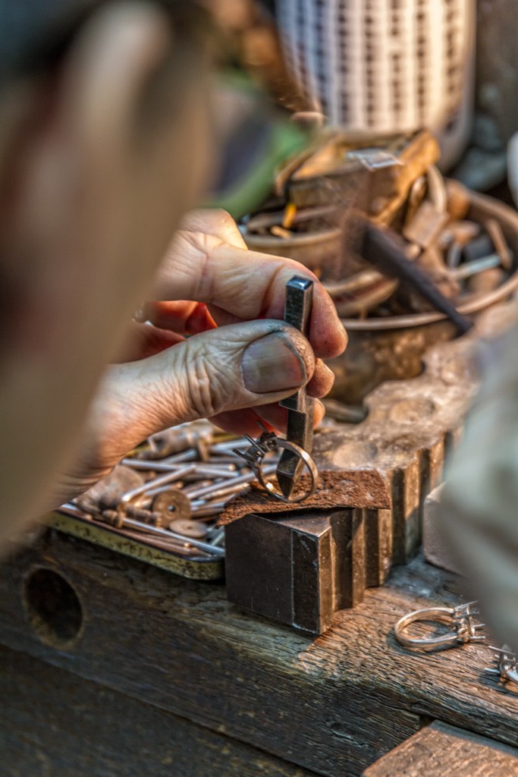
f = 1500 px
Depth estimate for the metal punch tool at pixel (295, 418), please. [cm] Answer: About 40.8 cm
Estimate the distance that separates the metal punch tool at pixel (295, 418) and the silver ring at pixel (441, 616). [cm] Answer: About 7.1 cm
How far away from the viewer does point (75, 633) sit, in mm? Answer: About 477 mm
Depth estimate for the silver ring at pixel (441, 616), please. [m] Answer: About 0.421 m
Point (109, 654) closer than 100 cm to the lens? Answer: Yes
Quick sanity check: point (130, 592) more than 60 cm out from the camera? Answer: No
